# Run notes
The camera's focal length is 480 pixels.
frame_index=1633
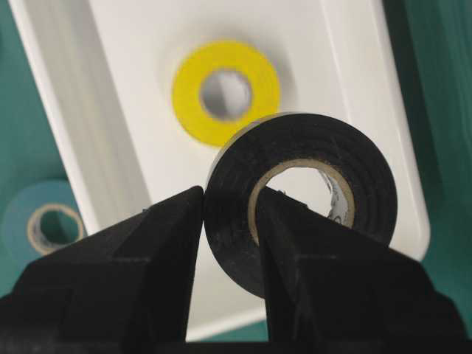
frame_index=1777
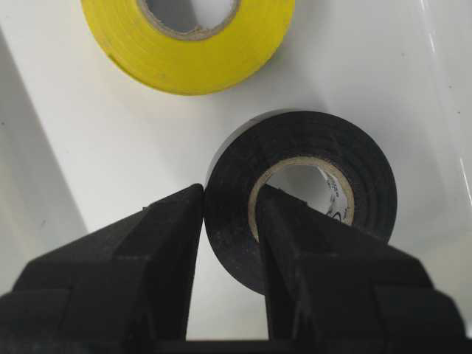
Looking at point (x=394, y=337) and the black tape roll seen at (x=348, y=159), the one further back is the black tape roll seen at (x=348, y=159).
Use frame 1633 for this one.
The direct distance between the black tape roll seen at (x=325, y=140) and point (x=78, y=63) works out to 23 centimeters.
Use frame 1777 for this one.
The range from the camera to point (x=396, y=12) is 19 centimeters.
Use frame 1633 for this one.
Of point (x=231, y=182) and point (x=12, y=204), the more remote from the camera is point (x=12, y=204).
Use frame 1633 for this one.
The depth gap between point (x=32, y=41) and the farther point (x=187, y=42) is 5 centimeters.
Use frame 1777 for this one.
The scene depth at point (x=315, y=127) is 15 centimeters.
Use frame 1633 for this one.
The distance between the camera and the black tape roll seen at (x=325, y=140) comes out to 15 centimeters.
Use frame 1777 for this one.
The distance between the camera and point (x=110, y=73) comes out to 19 centimeters.
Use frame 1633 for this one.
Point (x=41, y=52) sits 29 centimeters from the camera.
